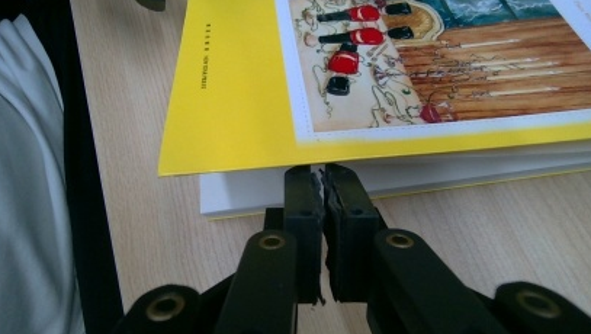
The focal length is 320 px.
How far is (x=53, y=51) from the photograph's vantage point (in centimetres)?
24.2

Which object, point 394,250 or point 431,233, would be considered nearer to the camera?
point 394,250

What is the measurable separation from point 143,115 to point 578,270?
19.6 cm

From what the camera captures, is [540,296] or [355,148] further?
[355,148]

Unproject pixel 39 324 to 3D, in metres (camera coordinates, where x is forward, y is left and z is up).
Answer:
(0.171, 0.141, -0.087)

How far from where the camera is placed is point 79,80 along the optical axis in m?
0.23

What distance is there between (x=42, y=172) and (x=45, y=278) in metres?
0.07

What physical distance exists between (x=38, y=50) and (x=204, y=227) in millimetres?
229

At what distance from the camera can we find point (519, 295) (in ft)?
0.18

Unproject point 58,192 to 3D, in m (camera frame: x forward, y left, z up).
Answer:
(0.192, 0.147, -0.016)

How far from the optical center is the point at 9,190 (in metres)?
0.17

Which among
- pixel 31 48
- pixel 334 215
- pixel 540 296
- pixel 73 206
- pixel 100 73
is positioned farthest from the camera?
pixel 31 48

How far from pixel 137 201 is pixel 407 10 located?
15.6cm

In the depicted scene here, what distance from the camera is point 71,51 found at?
0.790ft

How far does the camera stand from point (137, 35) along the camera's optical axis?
167 mm

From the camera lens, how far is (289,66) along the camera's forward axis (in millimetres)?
116

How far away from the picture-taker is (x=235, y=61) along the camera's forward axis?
116 millimetres

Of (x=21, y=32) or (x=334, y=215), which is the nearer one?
(x=334, y=215)

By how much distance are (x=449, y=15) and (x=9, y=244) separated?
25.6 cm

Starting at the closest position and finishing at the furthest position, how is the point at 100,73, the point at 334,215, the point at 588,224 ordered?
the point at 334,215, the point at 588,224, the point at 100,73

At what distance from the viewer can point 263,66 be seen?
11.4cm

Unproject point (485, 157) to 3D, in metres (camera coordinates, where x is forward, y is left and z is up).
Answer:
(0.136, -0.082, 0.004)

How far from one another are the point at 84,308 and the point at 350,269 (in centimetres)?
18.3
